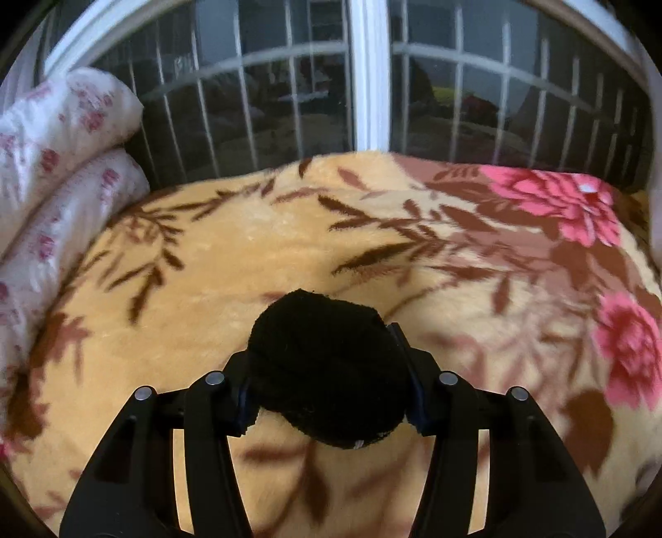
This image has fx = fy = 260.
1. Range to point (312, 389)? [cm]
7.3 centimeters.
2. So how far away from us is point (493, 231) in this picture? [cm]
25.5 centimeters.
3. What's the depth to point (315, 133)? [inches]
18.5 inches.
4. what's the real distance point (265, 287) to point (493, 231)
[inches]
10.1 inches.
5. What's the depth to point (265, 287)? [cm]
21.0 centimeters.
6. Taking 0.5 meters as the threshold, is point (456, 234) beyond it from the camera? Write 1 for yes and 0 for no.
0
